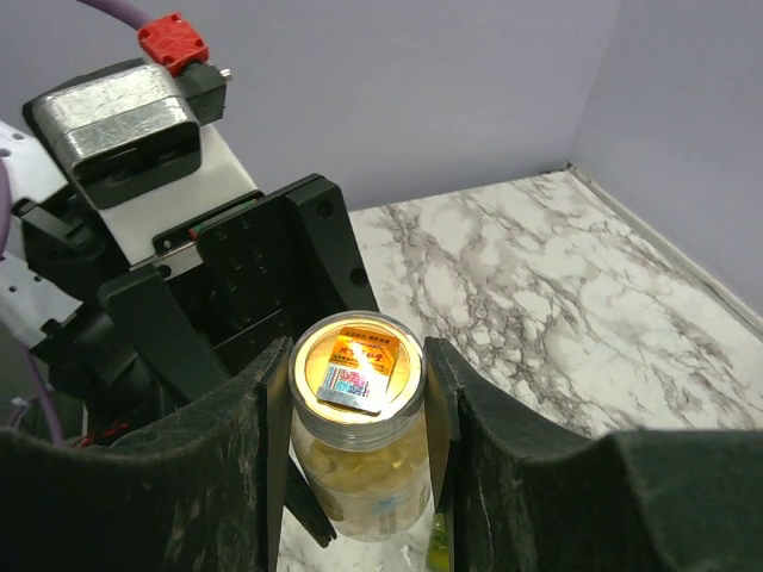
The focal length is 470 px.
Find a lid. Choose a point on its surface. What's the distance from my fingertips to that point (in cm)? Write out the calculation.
Where the fingertips would meet: at (362, 346), depth ≈ 14.9 cm
Lid: at (355, 368), depth ≈ 13.2 cm
Forward = object depth − fingertip depth = 13.2 − 14.9 = -1.7 cm
Right of the fingertips ≈ -0.1 cm
Down from the fingertips ≈ 0.4 cm
Distance = √(forward² + right² + down²) = √((-1.7)² + (-0.1)² + 0.4²) = 1.7 cm
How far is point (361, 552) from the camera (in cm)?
41.1
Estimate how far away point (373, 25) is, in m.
0.61
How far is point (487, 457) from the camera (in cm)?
6.9
